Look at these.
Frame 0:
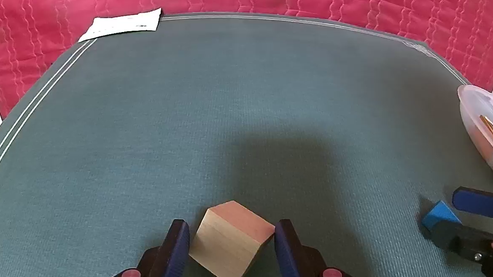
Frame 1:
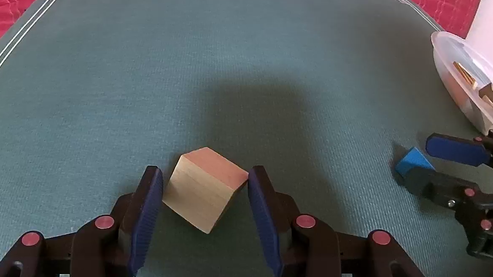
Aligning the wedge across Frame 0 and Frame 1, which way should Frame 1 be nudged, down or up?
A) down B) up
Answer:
A)
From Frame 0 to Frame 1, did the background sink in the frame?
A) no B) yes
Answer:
A)
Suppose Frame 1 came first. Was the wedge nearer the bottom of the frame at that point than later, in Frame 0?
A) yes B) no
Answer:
B)
